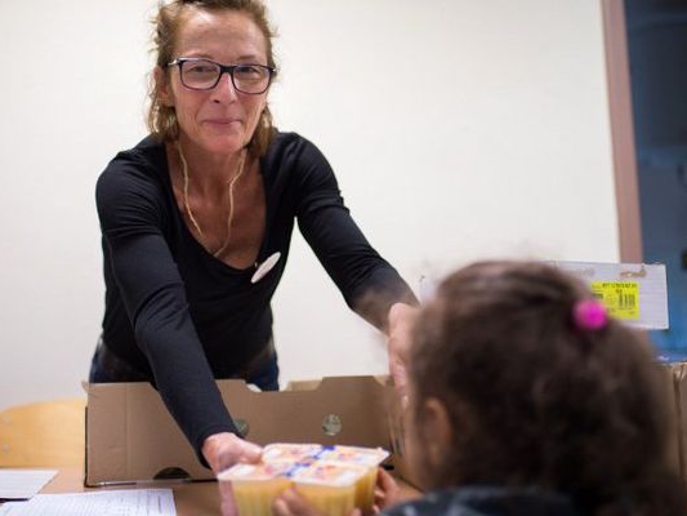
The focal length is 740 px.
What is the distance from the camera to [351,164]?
7.47 feet

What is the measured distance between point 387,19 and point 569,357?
193 centimetres

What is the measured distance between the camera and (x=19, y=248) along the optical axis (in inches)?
83.8

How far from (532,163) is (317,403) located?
1404 millimetres

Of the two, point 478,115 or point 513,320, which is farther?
point 478,115

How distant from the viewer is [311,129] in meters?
2.28

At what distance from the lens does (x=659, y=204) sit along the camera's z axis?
4.41 metres

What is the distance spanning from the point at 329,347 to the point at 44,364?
81 centimetres

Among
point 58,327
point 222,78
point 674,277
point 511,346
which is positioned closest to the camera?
point 511,346

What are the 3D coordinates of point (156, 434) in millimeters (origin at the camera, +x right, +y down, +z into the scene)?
(-301, 283, 1198)

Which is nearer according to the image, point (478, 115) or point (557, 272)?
point (557, 272)

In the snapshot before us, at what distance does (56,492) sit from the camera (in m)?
1.16

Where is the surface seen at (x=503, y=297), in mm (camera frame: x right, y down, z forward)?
(131, 32, 604)

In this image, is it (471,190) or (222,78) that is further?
(471,190)

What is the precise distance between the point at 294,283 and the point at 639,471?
1698 mm

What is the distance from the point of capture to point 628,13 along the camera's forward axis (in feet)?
13.5

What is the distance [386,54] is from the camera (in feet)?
7.58

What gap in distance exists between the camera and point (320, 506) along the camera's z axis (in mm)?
790

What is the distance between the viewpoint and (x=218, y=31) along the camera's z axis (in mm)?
1266

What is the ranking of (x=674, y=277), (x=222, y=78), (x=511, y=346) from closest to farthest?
(x=511, y=346), (x=222, y=78), (x=674, y=277)

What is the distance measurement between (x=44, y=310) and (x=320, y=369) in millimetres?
810

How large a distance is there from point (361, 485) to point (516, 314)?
33 cm

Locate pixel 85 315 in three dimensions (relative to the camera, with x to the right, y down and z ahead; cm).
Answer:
(-74, 16, 214)
